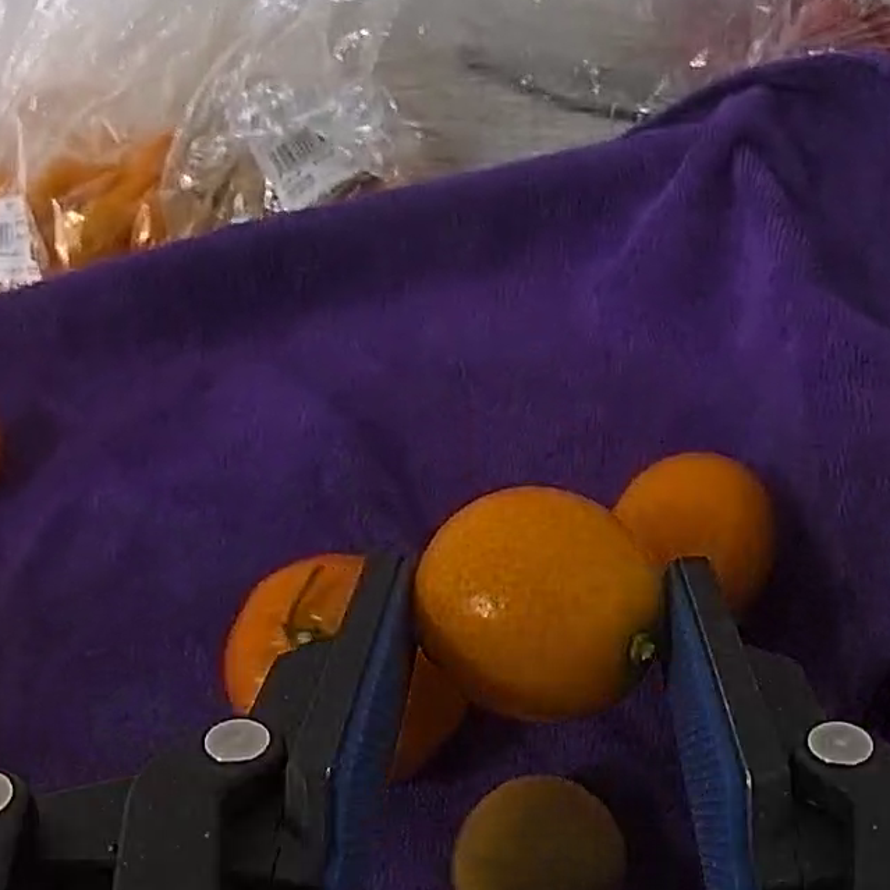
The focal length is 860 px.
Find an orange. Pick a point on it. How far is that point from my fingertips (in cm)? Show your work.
Where the fingertips would meet: pixel (546, 600), depth: about 12.9 cm
Orange: pixel (534, 592), depth: about 10.4 cm
Forward = object depth - fingertip depth = 10.4 - 12.9 = -2.5 cm
Right of the fingertips: about -0.2 cm
Down from the fingertips: about -0.8 cm
Distance = sqrt(forward^2 + right^2 + down^2) = sqrt((-2.5)^2 + (-0.2)^2 + (-0.8)^2) = 2.6 cm
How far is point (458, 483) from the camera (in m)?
0.194
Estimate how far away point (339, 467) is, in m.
0.204
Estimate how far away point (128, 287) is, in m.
0.253
